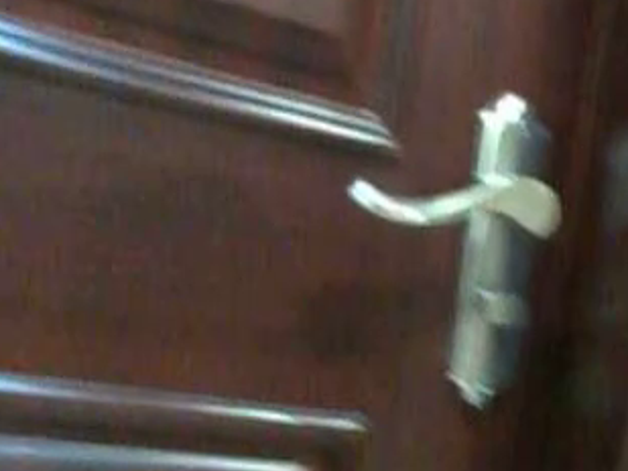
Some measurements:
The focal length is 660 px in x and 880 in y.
Query: Compute the depth of pixel (x=383, y=57) in camera coordinates.
A) 16 inches
B) 26 inches
Result: A
Query: Find the depth of pixel (x=377, y=398).
A) 35 inches
B) 8 inches
C) 17 inches
Result: C
Query: What's the depth to pixel (x=429, y=376)?
A) 17 inches
B) 45 inches
C) 73 inches
D) 28 inches
Result: A
Query: Is pixel (x=568, y=354) more distant from the camera than 30 inches?
A) Yes
B) No
Result: B
